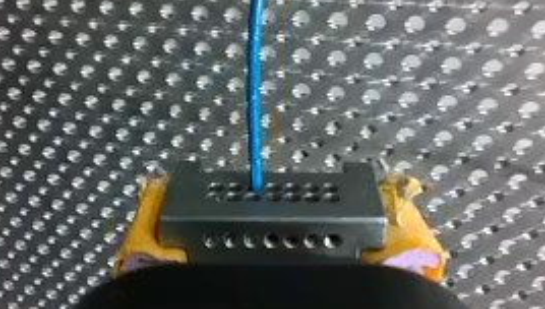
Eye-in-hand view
<question>How do the grey connector located at (x=267, y=212) and the point at (x=281, y=43) compare, which is closer to the camera?</question>
<answer>The grey connector located at (x=267, y=212).</answer>
<question>Need depth of the point at (x=281, y=98) from the camera. I need it in centimetres.</question>
<answer>35.3 centimetres.</answer>
<question>Kindly provide the distance between the grey connector located at (x=267, y=212) and the point at (x=281, y=43). I need it in centimetres.</question>
<answer>23.6 centimetres.</answer>
<question>What distance separates the point at (x=316, y=13) from the point at (x=375, y=53)? I need it in centimetres.</question>
<answer>3.9 centimetres.</answer>
<question>What's the camera's distance to the point at (x=316, y=13)? I need it in centimetres.</question>
<answer>32.9 centimetres.</answer>
<question>Judge whether the point at (x=295, y=303) lies more than 6 centimetres away from the camera. Answer yes or no.</question>
<answer>Yes.</answer>
<question>How far do you reckon the point at (x=356, y=259) is from the point at (x=295, y=303)? I need it in centimetres.</question>
<answer>4.1 centimetres.</answer>
